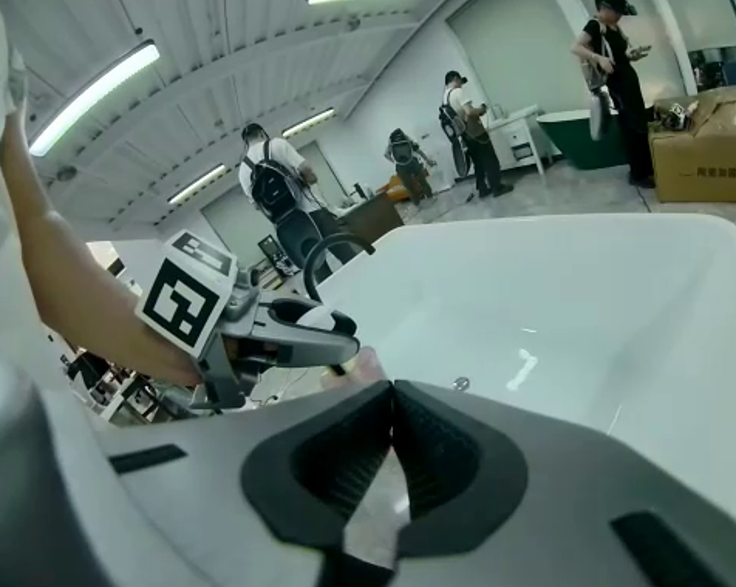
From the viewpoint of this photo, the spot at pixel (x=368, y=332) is 1.30 m away.
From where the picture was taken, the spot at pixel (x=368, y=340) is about 1.30 m away.
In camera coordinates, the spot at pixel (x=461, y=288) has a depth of 1.07 m.
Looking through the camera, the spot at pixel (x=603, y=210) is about 1.11 m away.
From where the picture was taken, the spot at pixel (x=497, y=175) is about 2.38 m away.
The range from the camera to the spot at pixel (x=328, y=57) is 2.60 m.
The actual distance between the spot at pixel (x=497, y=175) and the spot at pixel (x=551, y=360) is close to 2.58 m.
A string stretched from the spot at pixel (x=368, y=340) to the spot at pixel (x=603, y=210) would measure 1.89 m.
